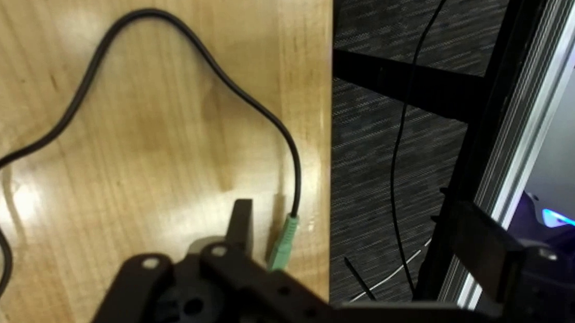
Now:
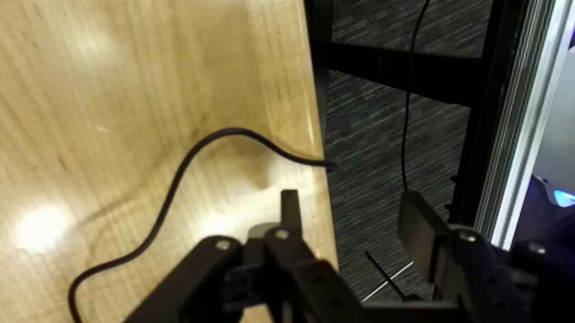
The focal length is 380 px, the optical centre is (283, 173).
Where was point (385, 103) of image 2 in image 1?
[378, 117]
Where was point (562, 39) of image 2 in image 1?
[570, 55]
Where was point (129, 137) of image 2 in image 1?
[131, 65]
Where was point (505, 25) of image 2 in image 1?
[516, 36]
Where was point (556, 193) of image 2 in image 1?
[545, 211]
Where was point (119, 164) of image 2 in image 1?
[116, 93]
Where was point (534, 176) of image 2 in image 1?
[526, 192]
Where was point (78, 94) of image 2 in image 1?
[82, 6]
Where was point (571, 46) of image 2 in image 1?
out of view
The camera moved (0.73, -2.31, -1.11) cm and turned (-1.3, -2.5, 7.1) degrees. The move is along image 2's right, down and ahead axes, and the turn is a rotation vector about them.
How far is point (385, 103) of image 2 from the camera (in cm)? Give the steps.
In image 1: (378, 117)
Lens distortion: small
With the camera's turn undone = (378, 117) rotated by (1.3, 2.5, -7.1) degrees = (388, 95)
Disparity in y = 95 - 103 = -8 px, too small to triangulate
Depth by eye ≈ 133.2 cm
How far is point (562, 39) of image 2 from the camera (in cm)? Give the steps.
In image 1: (570, 55)
Lens distortion: small
With the camera's turn undone = (570, 55) rotated by (1.3, 2.5, -7.1) degrees = (581, 4)
Disparity in y = 4 - 39 = -35 px
Pixels from centre = 4 - 173 = -169 px
Depth = (focal length × move down - pixels from centre × move ahead) / disparity = (380 × (-2.31) - (-169) × (-1.11)) / (-35) = (-877.8 - 187.59) / (-35) = -1065.39 / (-35) = 30.4 cm
